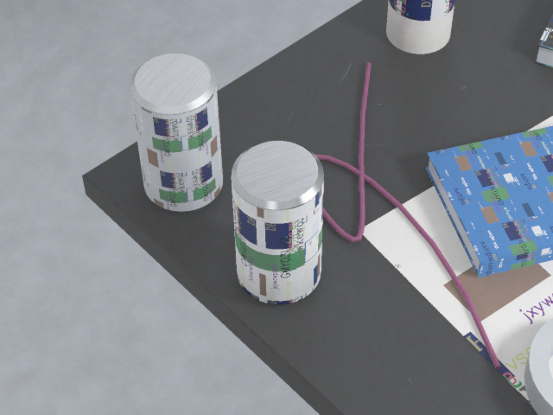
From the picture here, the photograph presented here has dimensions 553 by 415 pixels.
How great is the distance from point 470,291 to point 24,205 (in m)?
1.35

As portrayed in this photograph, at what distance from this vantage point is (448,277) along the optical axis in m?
0.94

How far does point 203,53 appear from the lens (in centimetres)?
238.7

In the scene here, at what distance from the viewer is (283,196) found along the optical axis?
2.749 feet

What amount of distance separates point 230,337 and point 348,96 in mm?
941

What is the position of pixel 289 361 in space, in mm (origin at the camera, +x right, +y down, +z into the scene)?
(10, 115, 894)

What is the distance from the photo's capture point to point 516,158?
3.268 ft

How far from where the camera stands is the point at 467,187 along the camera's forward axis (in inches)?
38.45

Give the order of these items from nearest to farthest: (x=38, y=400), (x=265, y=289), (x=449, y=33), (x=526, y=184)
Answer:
(x=265, y=289) → (x=526, y=184) → (x=449, y=33) → (x=38, y=400)

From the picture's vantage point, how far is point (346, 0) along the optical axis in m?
2.48

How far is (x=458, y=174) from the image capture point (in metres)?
0.99

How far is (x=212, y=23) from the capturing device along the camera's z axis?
244.3 cm

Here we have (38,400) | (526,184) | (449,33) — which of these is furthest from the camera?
(38,400)

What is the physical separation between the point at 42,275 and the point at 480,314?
49.10 inches

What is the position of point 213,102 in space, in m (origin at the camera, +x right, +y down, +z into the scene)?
(-0.048, -0.080, 0.918)

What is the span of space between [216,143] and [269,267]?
0.12 meters

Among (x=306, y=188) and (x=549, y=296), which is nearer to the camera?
(x=306, y=188)

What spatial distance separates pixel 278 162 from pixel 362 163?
0.17 m

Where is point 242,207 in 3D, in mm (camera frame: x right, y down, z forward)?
(-24, 0, 851)

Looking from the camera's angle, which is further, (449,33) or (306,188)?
(449,33)

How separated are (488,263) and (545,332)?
77 millimetres

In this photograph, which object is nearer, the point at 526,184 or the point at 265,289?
the point at 265,289

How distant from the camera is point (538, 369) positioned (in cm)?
85.8
